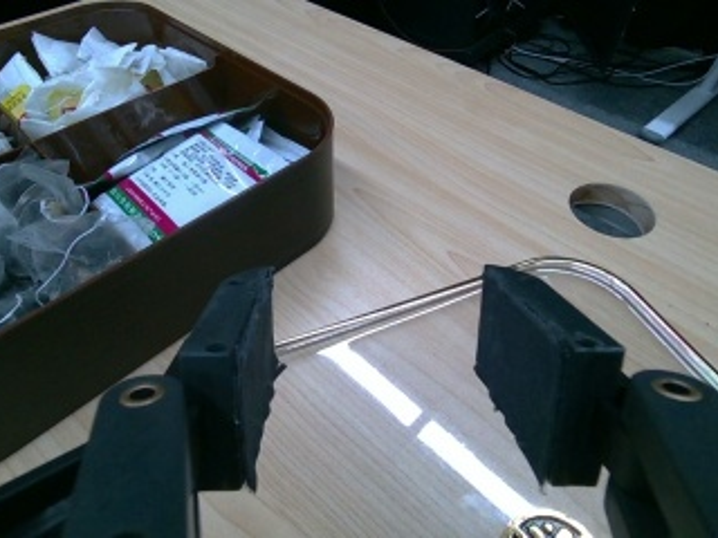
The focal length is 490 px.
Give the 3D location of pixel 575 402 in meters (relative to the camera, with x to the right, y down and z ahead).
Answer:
(0.032, 0.020, 0.073)

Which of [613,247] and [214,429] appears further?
[613,247]

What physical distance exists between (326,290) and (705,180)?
263 millimetres

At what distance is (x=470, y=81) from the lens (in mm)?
405

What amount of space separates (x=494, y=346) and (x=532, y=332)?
1.5 centimetres

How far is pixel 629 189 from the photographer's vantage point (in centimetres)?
32.0

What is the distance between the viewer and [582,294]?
10.30 inches

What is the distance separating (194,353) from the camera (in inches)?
2.76

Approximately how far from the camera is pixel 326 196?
0.865ft

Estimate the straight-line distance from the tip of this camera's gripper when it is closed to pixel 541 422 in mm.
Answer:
47

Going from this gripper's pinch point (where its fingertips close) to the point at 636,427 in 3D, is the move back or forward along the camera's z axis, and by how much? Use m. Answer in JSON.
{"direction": "back", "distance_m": 0.048}

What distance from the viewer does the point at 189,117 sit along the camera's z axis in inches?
12.39

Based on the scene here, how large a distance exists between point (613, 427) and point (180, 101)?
307 mm

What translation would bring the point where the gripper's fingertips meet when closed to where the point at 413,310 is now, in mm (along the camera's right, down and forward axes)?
(24, 15, 139)

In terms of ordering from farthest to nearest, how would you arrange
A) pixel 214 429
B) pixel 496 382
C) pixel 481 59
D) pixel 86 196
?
pixel 481 59
pixel 86 196
pixel 496 382
pixel 214 429

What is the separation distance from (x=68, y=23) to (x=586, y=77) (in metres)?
1.822

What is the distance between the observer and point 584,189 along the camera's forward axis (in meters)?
0.324

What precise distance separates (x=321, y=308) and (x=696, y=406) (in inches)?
7.78

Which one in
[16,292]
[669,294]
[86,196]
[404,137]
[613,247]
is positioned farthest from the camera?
[404,137]

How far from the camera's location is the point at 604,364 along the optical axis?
71 millimetres

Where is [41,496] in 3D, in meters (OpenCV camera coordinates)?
(-0.040, 0.029, 0.059)

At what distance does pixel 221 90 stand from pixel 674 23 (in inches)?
80.88

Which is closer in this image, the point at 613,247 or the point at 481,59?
the point at 613,247

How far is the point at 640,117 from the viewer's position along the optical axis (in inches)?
63.17

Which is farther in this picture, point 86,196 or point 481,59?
point 481,59

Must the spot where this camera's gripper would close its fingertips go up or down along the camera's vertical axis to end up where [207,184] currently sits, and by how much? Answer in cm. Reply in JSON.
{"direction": "up", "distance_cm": 4.8}

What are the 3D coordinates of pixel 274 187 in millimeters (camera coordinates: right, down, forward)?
(-39, -38, 223)
